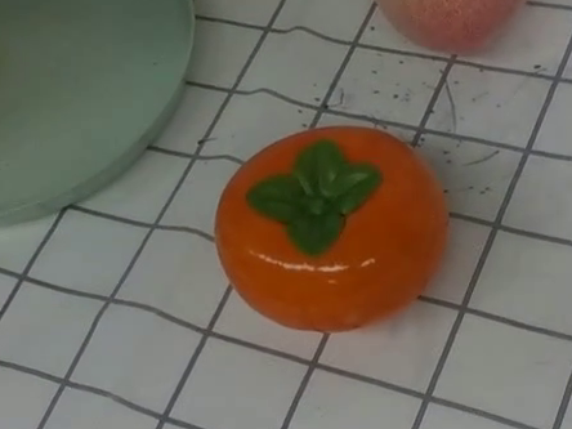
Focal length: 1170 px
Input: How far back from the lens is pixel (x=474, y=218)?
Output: 0.485 m.
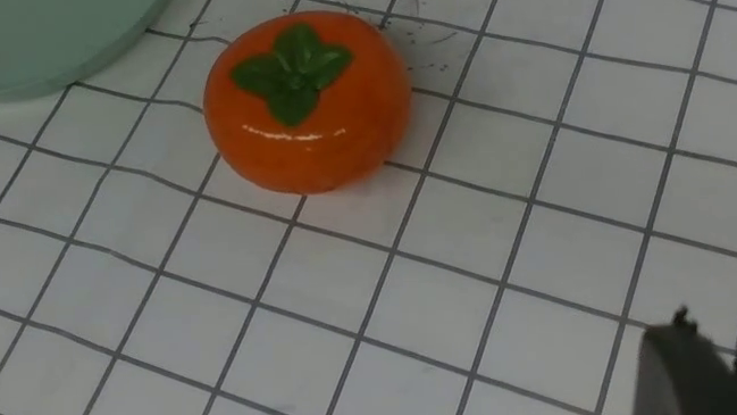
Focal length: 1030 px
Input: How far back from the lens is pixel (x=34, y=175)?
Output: 0.498 m.
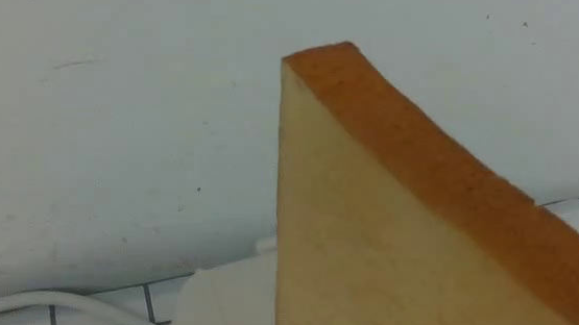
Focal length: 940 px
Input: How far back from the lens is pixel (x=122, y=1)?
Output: 0.412 m.
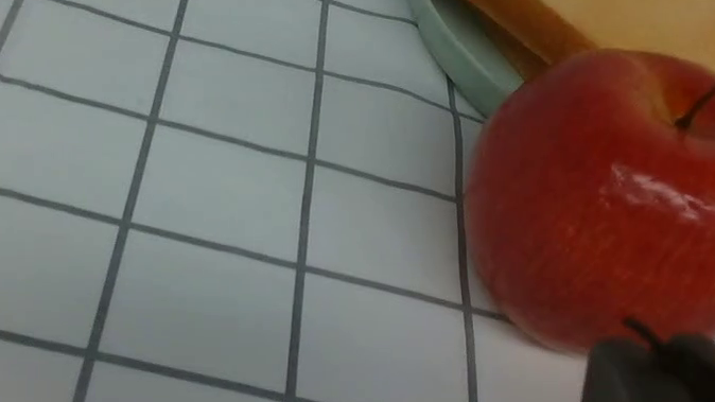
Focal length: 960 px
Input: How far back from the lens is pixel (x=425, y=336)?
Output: 0.256 m.
